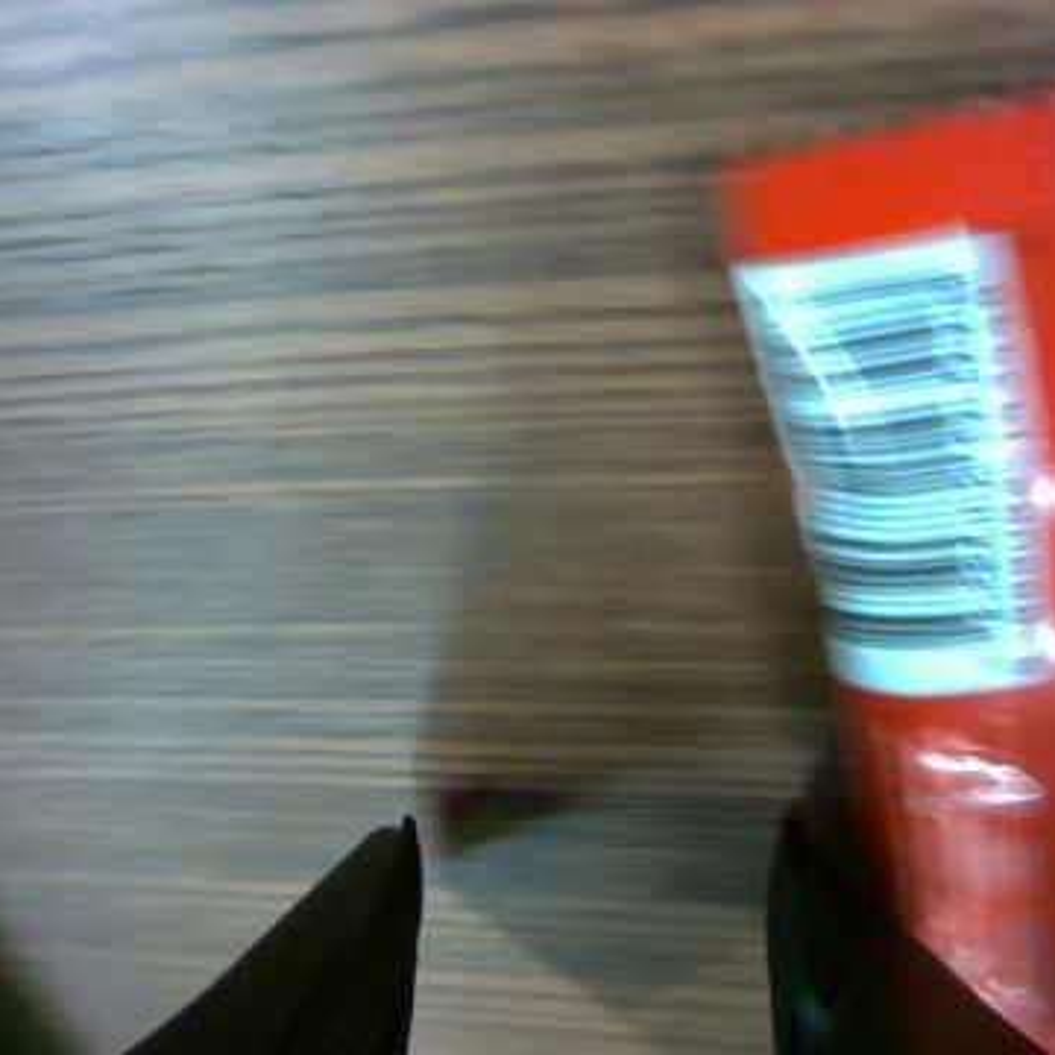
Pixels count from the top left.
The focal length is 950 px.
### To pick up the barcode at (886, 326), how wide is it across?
Roughly 0.6 in.

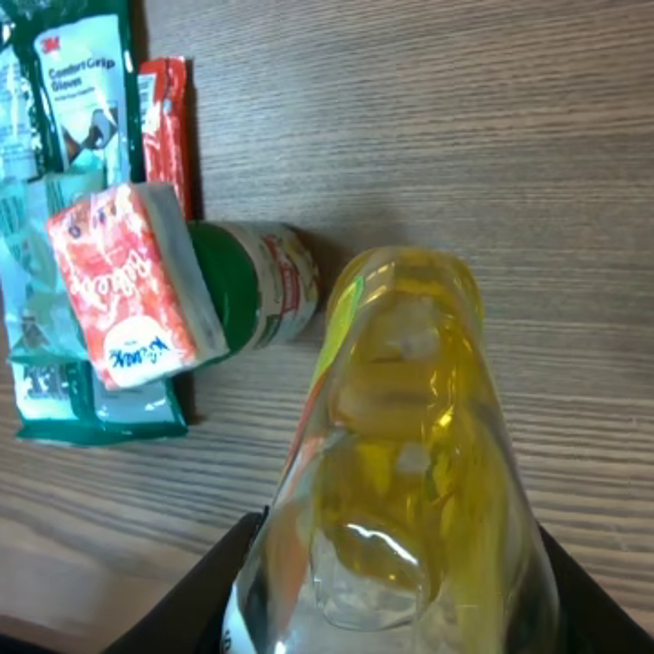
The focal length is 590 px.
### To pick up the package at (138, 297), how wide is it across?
Roughly 2.2 in.

